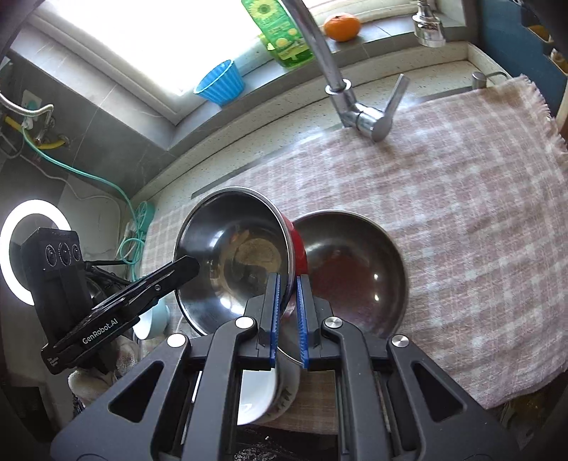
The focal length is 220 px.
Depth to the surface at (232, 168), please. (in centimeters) It's about 46.1 cm away.
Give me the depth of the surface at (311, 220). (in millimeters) Maybe 203 mm.
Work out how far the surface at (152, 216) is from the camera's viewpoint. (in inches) Looks like 23.4 in.
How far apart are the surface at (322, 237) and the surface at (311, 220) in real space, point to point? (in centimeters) Straight line: 1.9 cm.
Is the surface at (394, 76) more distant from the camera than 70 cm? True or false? False.
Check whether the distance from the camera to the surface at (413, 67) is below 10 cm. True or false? False.
